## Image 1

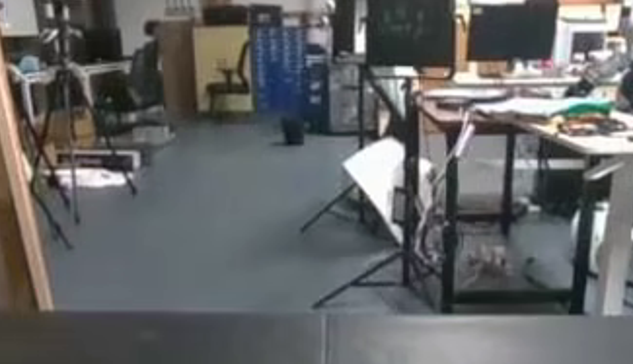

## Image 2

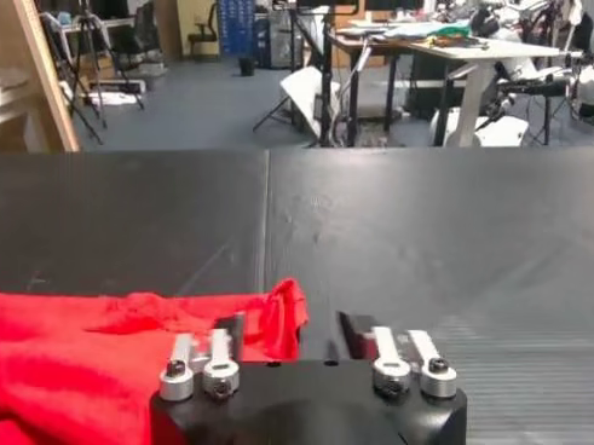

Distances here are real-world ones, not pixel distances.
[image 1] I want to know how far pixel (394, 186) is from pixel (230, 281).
approximately 3.6 feet
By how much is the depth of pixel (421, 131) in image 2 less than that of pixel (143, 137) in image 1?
10.1 feet
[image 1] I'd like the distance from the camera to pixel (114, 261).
approximately 10.4 feet
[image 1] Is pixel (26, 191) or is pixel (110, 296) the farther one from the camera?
pixel (110, 296)
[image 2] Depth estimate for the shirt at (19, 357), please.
approximately 0.6 feet
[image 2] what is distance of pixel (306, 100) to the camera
approximately 10.2 feet
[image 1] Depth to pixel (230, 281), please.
approximately 9.3 feet
